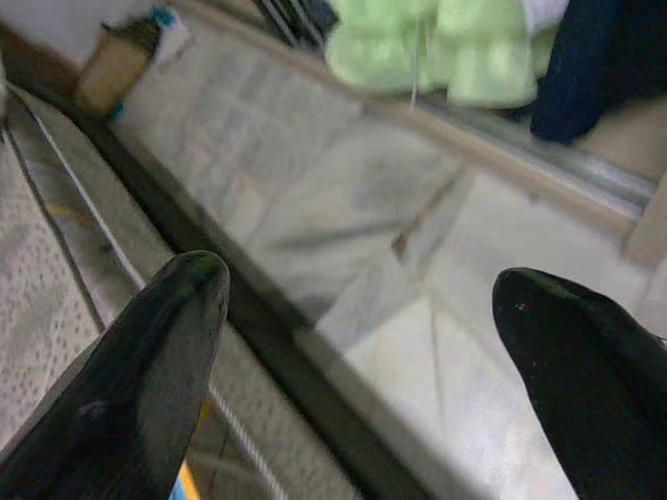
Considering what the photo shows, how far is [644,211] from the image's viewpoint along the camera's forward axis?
1.792 feet

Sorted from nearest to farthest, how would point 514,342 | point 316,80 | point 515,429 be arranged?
point 514,342 < point 515,429 < point 316,80

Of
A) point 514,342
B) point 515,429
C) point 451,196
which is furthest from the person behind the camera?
point 451,196

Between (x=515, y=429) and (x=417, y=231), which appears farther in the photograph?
(x=417, y=231)

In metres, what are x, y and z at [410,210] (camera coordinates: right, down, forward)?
(0.139, -0.074, 0.793)

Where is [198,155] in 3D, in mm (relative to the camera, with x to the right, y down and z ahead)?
(-351, -244, 1090)

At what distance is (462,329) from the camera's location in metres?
0.687

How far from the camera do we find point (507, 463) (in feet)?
1.914

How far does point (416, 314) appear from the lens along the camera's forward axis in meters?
0.729

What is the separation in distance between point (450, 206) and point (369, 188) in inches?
6.61

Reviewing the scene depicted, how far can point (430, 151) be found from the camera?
81.0 cm

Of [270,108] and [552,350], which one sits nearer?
[552,350]

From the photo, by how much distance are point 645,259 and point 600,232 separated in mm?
67

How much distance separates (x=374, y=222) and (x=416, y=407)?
34.1 centimetres

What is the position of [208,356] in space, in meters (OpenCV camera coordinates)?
(-0.027, 0.023, 0.091)

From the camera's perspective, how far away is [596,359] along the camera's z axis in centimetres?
6.7

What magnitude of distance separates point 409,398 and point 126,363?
0.661m

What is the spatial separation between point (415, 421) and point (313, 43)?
866mm

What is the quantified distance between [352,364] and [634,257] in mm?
452

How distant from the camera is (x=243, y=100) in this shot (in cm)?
108.5

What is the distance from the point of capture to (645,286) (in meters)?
0.581

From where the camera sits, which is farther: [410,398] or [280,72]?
[280,72]

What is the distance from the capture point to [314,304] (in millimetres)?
795
